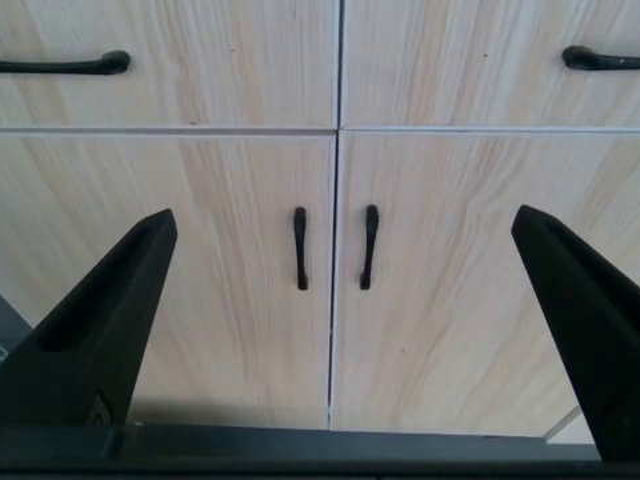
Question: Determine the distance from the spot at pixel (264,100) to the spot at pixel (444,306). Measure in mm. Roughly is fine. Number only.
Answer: 398

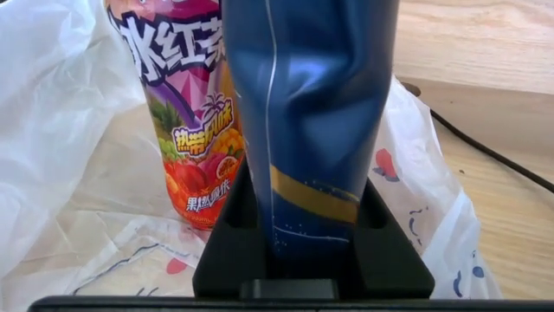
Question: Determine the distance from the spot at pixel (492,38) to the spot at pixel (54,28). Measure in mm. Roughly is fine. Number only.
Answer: 399

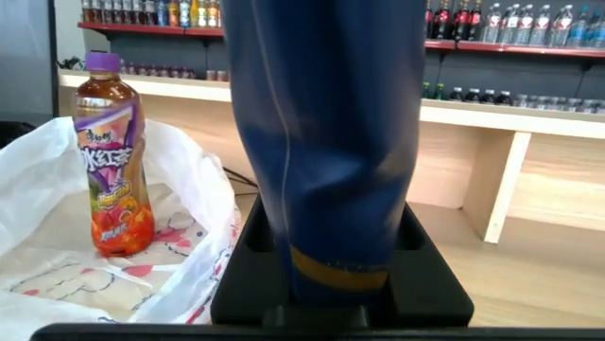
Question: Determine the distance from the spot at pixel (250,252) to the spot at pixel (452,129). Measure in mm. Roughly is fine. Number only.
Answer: 487

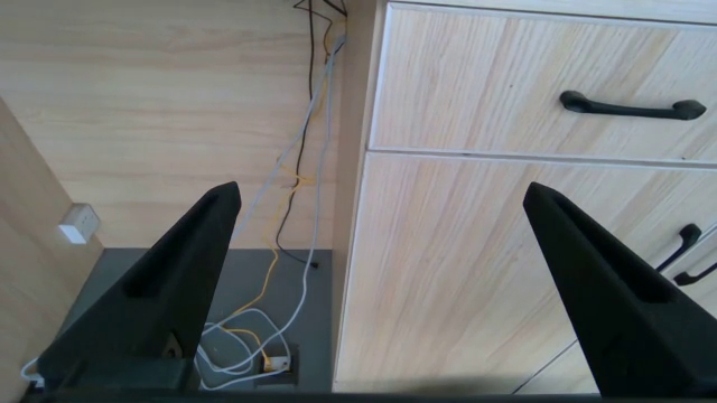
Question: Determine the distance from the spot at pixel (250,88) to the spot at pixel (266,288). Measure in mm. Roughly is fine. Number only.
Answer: 602

